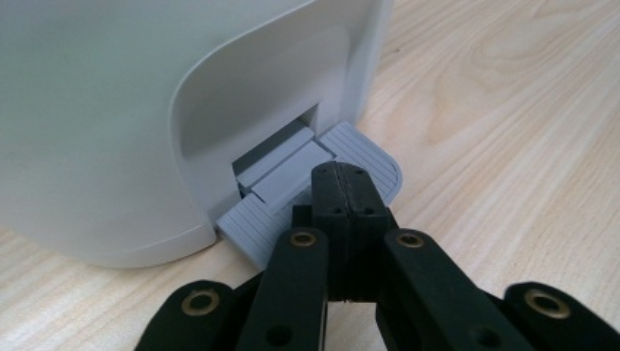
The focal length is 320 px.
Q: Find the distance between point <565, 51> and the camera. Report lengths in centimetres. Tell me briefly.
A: The depth is 20.0 cm.
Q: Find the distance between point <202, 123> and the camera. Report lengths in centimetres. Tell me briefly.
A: The depth is 7.9 cm.
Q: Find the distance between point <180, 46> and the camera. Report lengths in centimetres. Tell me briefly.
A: The depth is 5.5 cm.
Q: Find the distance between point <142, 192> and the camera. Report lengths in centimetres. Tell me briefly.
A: The depth is 7.5 cm.
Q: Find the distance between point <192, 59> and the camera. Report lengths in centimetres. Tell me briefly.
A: The depth is 5.7 cm.
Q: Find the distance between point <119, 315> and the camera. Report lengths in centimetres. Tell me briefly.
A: The depth is 10.4 cm.
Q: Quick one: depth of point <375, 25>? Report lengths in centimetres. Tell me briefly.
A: I'd say 10.6 cm.
